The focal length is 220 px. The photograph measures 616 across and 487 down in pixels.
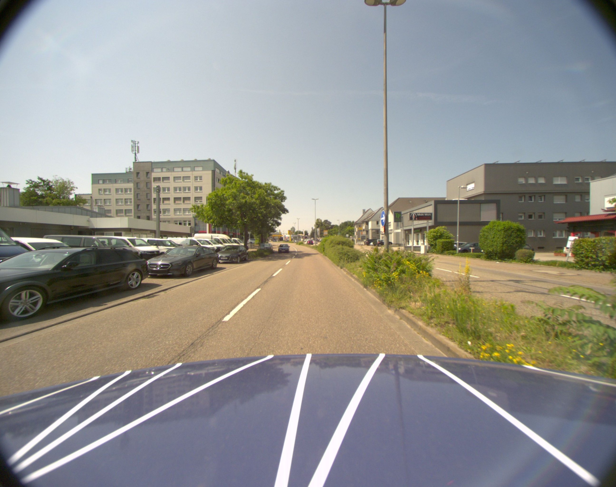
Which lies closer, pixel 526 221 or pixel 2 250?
pixel 2 250

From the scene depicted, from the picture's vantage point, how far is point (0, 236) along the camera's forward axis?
861 cm

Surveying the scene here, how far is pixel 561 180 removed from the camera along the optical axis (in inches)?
1356

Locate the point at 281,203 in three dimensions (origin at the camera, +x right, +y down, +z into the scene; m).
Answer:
(-3.14, -4.80, 24.79)

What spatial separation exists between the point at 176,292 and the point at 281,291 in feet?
12.9

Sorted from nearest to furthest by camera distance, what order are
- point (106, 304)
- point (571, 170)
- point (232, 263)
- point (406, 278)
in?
point (406, 278) < point (106, 304) < point (232, 263) < point (571, 170)

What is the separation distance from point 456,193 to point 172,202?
6845cm

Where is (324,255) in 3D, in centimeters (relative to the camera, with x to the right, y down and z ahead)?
(179, 109, 2535)

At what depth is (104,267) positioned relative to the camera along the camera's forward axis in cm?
709

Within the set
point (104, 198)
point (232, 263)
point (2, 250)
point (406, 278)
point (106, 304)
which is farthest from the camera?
point (104, 198)

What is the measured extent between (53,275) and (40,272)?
1.64 meters

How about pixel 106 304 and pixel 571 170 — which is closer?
pixel 106 304

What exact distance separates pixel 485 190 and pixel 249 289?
40870 mm

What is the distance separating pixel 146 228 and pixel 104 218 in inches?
153

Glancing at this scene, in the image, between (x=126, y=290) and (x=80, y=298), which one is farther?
(x=126, y=290)

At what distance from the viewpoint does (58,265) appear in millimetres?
6271

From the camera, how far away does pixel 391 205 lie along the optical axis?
5437cm

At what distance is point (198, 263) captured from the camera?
1126cm

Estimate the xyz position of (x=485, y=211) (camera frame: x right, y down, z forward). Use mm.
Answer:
(26274, -5018, 32169)

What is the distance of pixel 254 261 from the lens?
65.9 ft

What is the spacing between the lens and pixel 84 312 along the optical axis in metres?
5.52

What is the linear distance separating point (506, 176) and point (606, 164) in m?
15.5

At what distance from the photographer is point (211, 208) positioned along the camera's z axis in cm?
1932
